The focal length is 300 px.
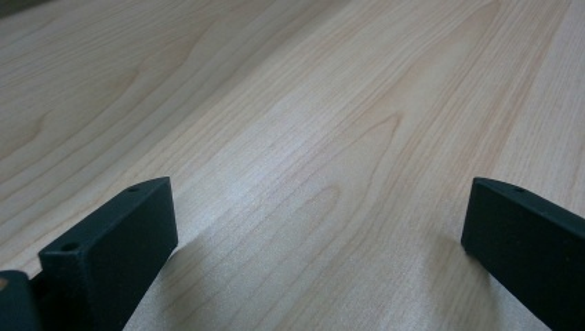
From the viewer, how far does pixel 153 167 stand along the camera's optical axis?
0.510 ft

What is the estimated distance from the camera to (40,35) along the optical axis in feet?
0.760

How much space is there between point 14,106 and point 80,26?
3.63 inches

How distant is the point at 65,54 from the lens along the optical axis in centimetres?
21.6

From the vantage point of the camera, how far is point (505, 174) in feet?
0.489

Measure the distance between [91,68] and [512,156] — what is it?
0.873 feet

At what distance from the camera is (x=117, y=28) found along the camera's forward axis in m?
0.236

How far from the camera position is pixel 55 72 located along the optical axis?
20.3 cm

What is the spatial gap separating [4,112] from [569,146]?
324mm

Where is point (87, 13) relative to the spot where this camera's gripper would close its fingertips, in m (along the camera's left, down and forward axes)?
(0.183, -0.136, 0.137)

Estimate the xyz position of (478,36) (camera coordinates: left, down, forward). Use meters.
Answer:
(-0.135, -0.095, 0.217)

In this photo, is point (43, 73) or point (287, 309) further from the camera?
point (43, 73)

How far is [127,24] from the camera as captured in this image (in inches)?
9.44

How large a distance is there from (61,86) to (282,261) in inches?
7.36

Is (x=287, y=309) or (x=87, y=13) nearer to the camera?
(x=287, y=309)

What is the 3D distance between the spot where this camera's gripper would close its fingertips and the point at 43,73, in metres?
0.213

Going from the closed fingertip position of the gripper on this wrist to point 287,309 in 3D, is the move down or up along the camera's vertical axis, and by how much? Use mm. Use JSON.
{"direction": "down", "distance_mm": 48}

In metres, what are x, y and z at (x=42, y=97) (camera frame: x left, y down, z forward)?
(0.159, -0.044, 0.189)

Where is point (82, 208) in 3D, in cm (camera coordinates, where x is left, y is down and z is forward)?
(10.1, 2.1, 14.3)

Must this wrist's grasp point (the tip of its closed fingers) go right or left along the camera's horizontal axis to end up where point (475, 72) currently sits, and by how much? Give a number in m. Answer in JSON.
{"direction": "right", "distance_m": 0.109}

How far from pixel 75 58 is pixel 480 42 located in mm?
291

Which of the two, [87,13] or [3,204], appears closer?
[3,204]

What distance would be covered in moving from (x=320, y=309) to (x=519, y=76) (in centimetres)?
19.1

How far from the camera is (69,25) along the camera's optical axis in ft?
0.785

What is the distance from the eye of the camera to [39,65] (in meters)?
0.209
